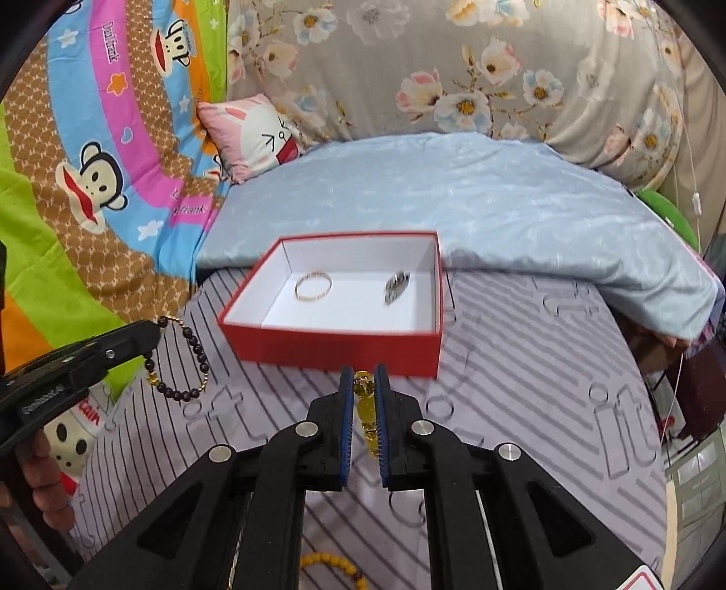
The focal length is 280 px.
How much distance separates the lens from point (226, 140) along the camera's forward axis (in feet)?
2.45

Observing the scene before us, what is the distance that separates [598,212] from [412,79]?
0.77 meters

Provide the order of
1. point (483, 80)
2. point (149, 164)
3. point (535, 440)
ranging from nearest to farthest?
point (535, 440)
point (149, 164)
point (483, 80)

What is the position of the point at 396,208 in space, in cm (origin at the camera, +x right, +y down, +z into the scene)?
(6.0, -17.8, 49.6)

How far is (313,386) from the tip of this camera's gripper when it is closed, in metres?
0.16

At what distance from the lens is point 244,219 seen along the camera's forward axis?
556 mm

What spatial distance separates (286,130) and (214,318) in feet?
2.95

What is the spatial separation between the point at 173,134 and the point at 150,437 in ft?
2.55

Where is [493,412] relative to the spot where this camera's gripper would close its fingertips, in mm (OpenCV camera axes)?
(117, 62, 97)

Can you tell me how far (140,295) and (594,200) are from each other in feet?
3.50

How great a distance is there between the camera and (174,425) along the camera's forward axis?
0.24 metres

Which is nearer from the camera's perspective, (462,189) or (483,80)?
(462,189)

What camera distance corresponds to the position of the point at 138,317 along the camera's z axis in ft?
1.30

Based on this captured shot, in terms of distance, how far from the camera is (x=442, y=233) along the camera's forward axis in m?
0.41

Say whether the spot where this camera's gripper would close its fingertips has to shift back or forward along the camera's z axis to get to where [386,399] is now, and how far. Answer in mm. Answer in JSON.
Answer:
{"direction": "back", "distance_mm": 42}

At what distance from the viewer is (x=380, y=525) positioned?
0.17m

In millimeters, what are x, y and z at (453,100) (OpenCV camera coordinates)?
(330, -762, 804)

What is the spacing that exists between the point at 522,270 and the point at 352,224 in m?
0.28

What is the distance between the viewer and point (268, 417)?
25.3 cm

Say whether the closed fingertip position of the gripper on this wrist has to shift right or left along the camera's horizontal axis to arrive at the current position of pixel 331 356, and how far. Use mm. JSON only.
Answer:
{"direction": "left", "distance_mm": 33}

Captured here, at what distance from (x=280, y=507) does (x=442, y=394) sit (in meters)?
0.23

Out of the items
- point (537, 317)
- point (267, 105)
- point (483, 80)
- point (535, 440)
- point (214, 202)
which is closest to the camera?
point (535, 440)

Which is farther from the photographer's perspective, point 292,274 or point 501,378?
point 292,274

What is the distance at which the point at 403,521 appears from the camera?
0.17 meters

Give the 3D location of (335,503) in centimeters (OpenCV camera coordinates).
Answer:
(-2.3, 16.0, 18.7)

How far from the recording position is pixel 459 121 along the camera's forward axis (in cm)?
86.9
